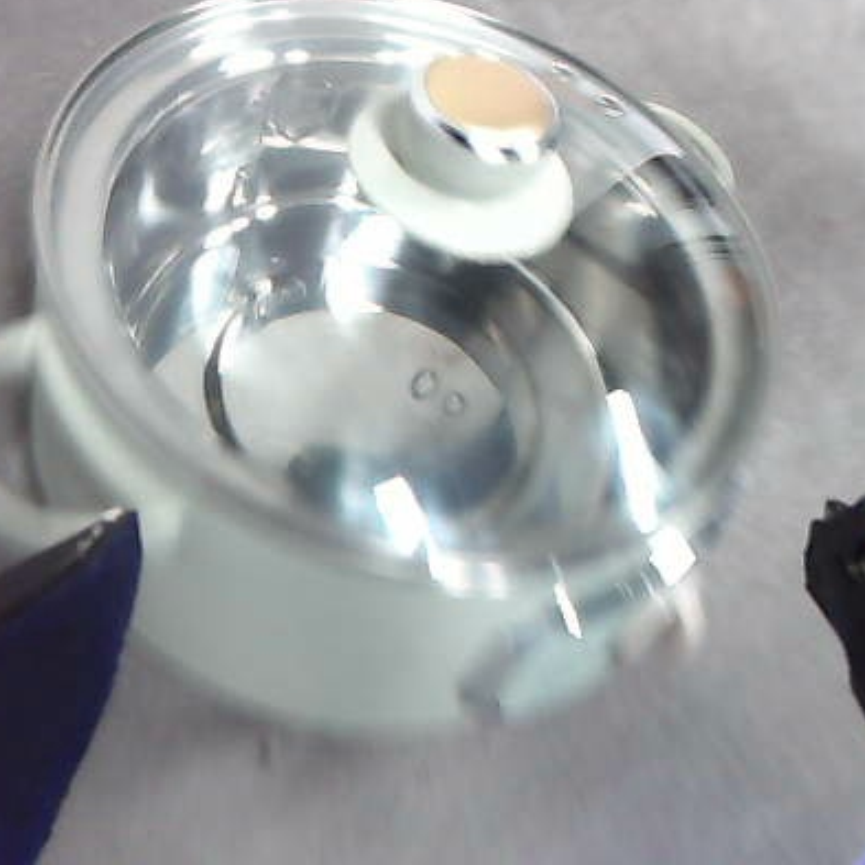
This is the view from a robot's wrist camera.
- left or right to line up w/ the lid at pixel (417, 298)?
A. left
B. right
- A
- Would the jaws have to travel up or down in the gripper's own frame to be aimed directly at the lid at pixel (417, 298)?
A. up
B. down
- B
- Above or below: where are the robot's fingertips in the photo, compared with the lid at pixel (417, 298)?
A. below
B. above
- A
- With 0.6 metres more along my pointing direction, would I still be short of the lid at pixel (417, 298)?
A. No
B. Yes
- A
